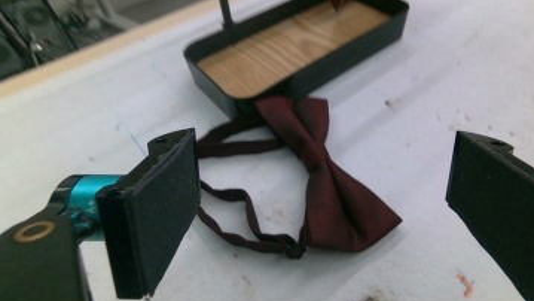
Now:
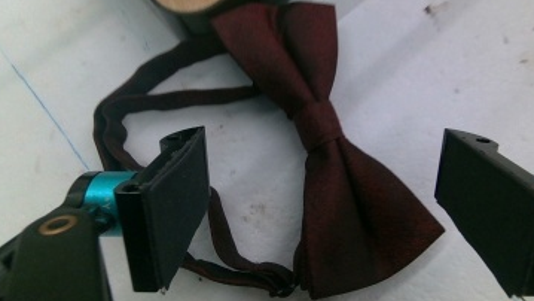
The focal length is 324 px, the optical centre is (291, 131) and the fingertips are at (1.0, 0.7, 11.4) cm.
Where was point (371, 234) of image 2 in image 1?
[351, 219]
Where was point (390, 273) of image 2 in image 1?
[364, 245]
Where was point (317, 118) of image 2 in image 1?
[314, 149]
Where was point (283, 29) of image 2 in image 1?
[296, 109]
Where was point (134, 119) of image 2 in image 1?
[200, 163]
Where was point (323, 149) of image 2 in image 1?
[318, 166]
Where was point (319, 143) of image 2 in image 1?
[316, 164]
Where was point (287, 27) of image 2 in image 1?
[298, 108]
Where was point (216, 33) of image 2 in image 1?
[257, 109]
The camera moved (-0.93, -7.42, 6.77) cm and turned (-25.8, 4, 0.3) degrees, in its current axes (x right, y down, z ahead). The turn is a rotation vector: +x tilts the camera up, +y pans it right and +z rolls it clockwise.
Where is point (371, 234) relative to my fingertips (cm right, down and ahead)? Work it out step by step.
Match in image 1: (351, 219)
Lens distortion: small
Without the rotation = (351, 219) rotated by (25.8, -4, -0.3) degrees = (327, 70)
Shift in y = 70 - 234 = -164 px
Pixels from centre = 70 - 131 = -61 px
Depth = (focal length · move down - pixels from centre · move ahead) / shift = (324 · (-7.42) - (-61) · 6.77) / (-164) = (-2404.08 - (-412.97)) / (-164) = -1991.11 / (-164) = 12.1 cm
Right of the camera = (x - centre x) · depth / focal length = (371 - 291) · 12.1 / 324 = 3.0 cm
Down from the camera = (y - centre y) · depth / focal length = (234 - 131) · 12.1 / 324 = 3.8 cm
From the fingertips = (right, down, depth) - fingertips = (3.0, 3.8, 12.1) - (1.0, 0.7, 11.4) = (2.0, 3.1, 0.7) cm
Would closing now pinch that exact spot? no
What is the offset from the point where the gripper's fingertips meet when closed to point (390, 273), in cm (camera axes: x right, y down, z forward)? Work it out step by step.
Match in image 1: (364, 245)
Lens distortion: small
Without the rotation = (364, 245) rotated by (25.8, -4, -0.3) degrees = (337, 94)
Shift in y = 94 - 273 = -179 px
Pixels from centre = 94 - 131 = -37 px
Depth = (focal length · move down - pixels from centre · move ahead) / shift = (324 · (-7.42) - (-37) · 6.77) / (-179) = (-2404.08 - (-250.49)) / (-179) = -2153.59 / (-179) = 12.0 cm
Right of the camera = (x - centre x) · depth / focal length = (390 - 291) · 12.0 / 324 = 3.7 cm
Down from the camera = (y - centre y) · depth / focal length = (273 - 131) · 12.0 / 324 = 5.3 cm
From the fingertips = (right, down, depth) - fingertips = (3.7, 5.3, 12.0) - (1.0, 0.7, 11.4) = (2.7, 4.6, 0.6) cm
Would closing now pinch that exact spot? no
